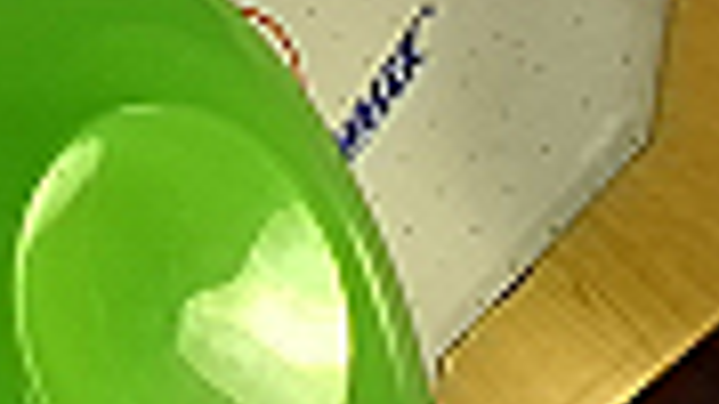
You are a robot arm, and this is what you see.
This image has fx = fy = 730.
From the camera, how far is the point at (327,28)? No need to be exact.
Answer:
~41 centimetres.
how far between the point at (658,125) and the bowl at (20,262)
No need to be exact.
Answer:
~24 centimetres.
What depth does the camera see the bowl at (20,262) at? No need to be exact.
Answer:
~19 centimetres.
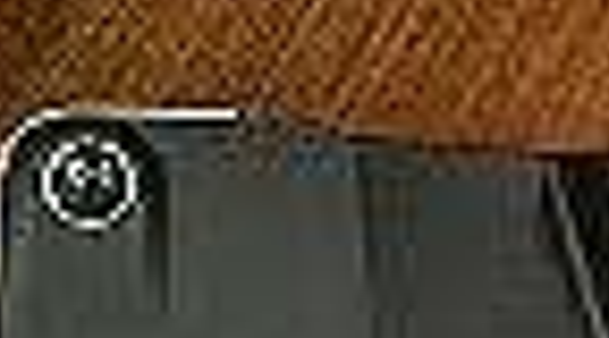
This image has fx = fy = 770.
From the camera, how far is the point at (579,4)? No need to be exact.
Answer:
~99 centimetres.
how far between the point at (359,97) and the point at (503,21)
No need to be exact.
Answer:
~21 centimetres.
What depth does the camera see the point at (410,29) at? No need to be exact.
Answer:
~90 centimetres.
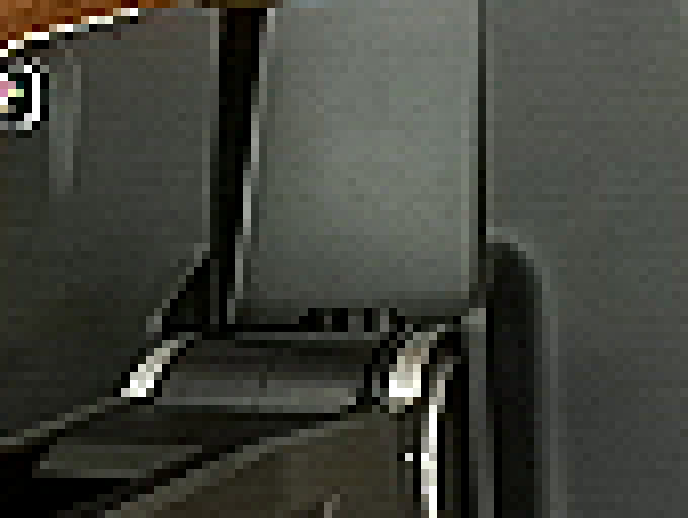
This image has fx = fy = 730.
From the camera, how far is the point at (28,408)? No need to be exact.
Answer:
~57 centimetres.
how far between the point at (28,44) and the point at (659,254)
No need to be exact.
Answer:
~49 centimetres.
What depth does the camera see the point at (214,125) at? No need to be exact.
Answer:
~53 centimetres.
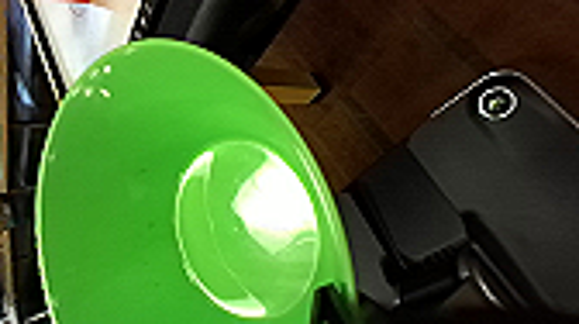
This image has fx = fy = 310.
From the camera, how far is the green bowl at (191,198)? No need to be exact.
Answer:
~20 centimetres.
how far between the point at (215,122) and the point at (198,218)
No need to be exact.
Answer:
~6 centimetres.
What depth does the camera see the point at (208,87) at? No need to be exact.
Answer:
~15 centimetres.
